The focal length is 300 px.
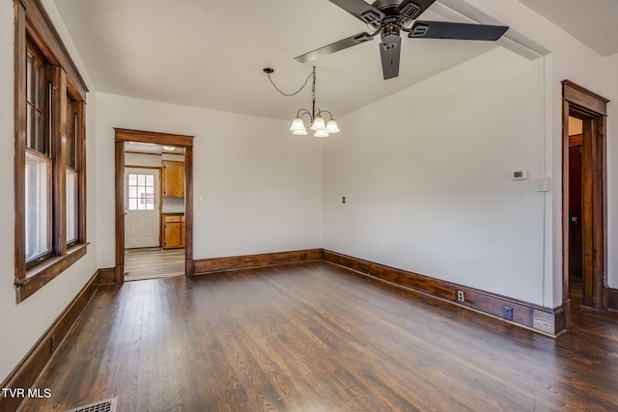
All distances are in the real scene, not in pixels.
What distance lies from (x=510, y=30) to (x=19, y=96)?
3.47 meters

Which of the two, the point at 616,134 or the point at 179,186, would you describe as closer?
the point at 616,134

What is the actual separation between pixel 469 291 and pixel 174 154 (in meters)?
7.36

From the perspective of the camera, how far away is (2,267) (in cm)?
159

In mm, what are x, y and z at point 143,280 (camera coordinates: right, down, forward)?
(-2570, 1154, 4621)

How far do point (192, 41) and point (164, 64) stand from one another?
687 mm

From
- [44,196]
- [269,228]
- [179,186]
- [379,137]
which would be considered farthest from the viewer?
[179,186]

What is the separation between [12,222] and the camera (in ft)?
5.63

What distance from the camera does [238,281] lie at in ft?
15.0

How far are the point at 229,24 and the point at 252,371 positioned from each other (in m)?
2.89

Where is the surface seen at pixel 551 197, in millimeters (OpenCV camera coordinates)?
(2197, -79, 2693)

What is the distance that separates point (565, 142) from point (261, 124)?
4378 mm

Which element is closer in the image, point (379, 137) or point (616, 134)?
point (616, 134)

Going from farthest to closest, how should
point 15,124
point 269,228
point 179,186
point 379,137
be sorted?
point 179,186 > point 269,228 > point 379,137 > point 15,124

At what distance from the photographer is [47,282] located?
7.30 ft

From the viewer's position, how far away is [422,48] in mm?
3057

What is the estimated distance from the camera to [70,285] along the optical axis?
2947 millimetres

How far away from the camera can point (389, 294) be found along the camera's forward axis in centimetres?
385

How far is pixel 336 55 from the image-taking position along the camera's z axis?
3.19 metres

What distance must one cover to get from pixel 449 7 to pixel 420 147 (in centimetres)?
207

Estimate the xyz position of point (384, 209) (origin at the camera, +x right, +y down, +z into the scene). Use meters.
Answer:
(1.16, 0.06, 4.55)

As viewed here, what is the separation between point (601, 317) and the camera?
310 cm

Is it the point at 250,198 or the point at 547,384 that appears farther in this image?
the point at 250,198
